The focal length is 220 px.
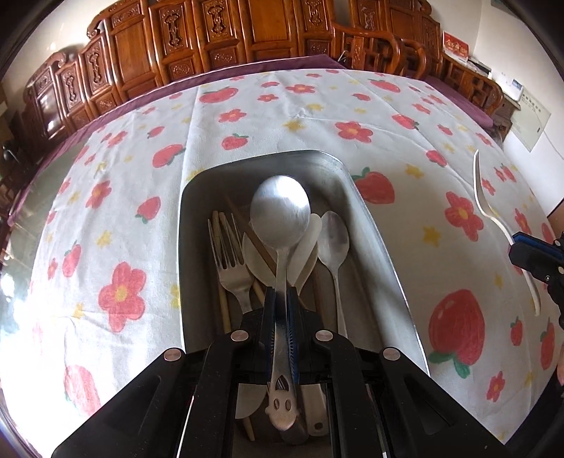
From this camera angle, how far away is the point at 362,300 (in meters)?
0.155

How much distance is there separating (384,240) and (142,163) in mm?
323

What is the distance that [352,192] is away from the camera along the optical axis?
0.470 feet

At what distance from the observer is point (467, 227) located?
7.19 inches

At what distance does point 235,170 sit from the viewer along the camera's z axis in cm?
16.0

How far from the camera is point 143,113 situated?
353mm

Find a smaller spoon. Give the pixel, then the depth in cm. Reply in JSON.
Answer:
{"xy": [333, 243], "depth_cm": 16.7}

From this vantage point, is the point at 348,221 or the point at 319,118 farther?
the point at 319,118

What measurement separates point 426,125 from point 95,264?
21.16 inches

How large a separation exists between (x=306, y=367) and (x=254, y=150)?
0.237 m

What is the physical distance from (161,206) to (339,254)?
7.42 inches

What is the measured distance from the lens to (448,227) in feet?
0.603

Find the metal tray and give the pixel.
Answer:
[373, 218]

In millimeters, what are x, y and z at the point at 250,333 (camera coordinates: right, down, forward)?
(-13, 39, 82)

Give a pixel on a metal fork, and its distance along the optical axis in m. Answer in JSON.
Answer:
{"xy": [229, 260], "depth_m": 0.162}

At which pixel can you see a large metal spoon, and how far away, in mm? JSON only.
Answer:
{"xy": [280, 208], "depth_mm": 142}

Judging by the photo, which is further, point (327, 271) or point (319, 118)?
point (319, 118)

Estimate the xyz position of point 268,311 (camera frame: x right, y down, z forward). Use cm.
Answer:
(-0.6, 3.3, 9.7)

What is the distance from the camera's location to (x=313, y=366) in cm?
6.8

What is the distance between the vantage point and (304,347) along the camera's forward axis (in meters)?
0.076

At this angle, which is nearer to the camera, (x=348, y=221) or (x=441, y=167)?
(x=348, y=221)
